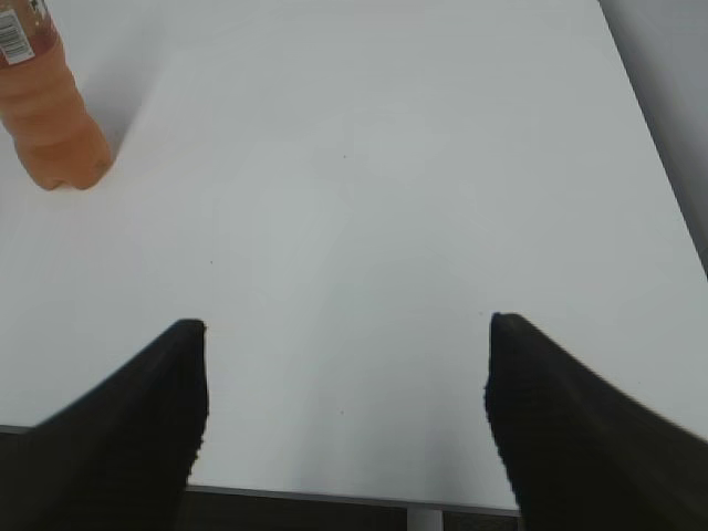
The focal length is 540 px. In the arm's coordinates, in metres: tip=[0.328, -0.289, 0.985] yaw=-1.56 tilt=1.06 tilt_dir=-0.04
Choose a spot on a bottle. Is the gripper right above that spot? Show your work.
Bottle: at (62, 148)
Going straight down, the gripper lands at: (314, 528)
Gap right in the image ≈ -0.189 m
Gap up in the image ≈ 0.246 m
Image right, in the arm's axes = (cos(yaw), sin(yaw)) = (cos(-1.56), sin(-1.56)) = (0.011, -1.000)
Image up, in the arm's axes = (-sin(yaw), cos(yaw)) = (1.000, 0.011)
Move = gap right × image right + gap up × image up = -0.189 × (0.011, -1.000) + 0.246 × (1.000, 0.011) = (0.244, 0.192) m
Goal = tip + move = (0.328, -0.289) + (0.244, 0.192) = (0.572, -0.097) m
Distance to move = √(0.244² + 0.192²) = 0.310 m
Lined up (within 0.02 m)? 0.310 ≥ 0.02, so no
